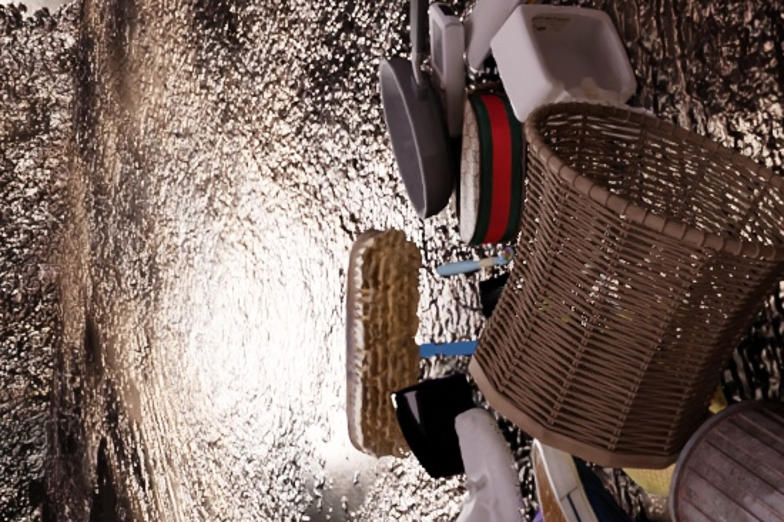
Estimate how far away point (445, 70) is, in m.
1.371
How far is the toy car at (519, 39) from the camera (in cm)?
125.7
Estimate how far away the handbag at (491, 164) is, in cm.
134.0
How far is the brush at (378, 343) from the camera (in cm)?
151.9
